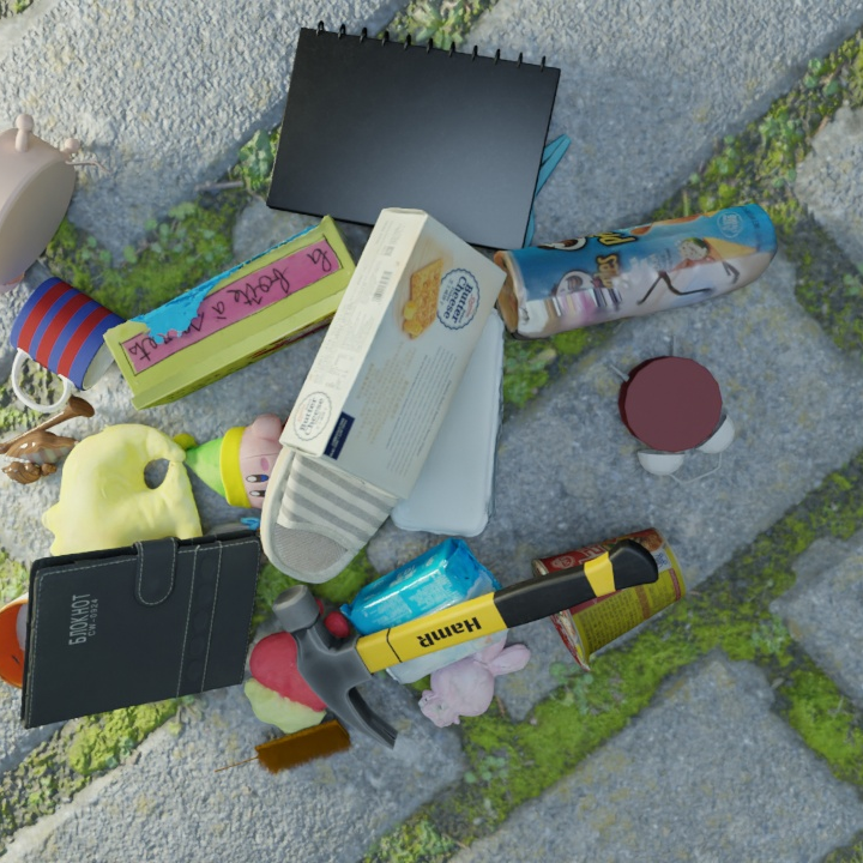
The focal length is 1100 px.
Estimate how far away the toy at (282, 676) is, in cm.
102.0
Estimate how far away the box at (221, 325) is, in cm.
95.4
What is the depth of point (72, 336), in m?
0.95
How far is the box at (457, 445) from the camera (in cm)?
98.7
